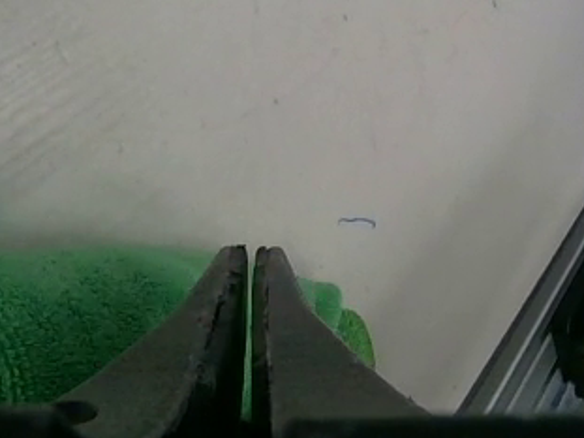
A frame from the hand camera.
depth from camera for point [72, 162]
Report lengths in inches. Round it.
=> 8 inches
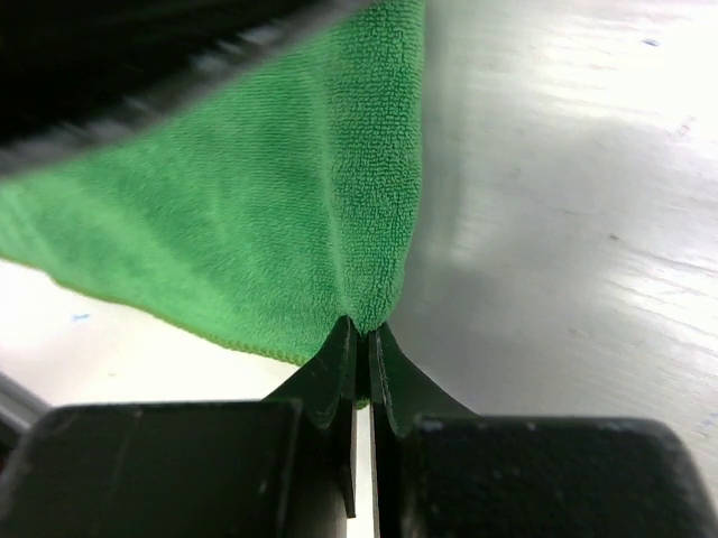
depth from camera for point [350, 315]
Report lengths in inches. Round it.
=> 5 inches
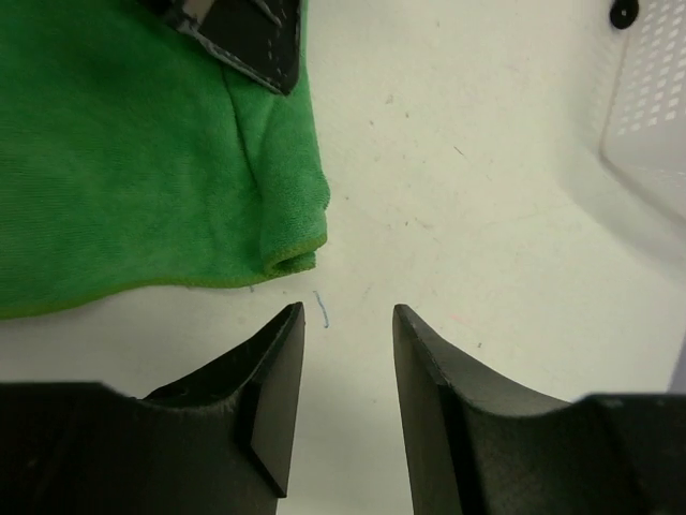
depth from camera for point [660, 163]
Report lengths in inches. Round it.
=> 13 inches
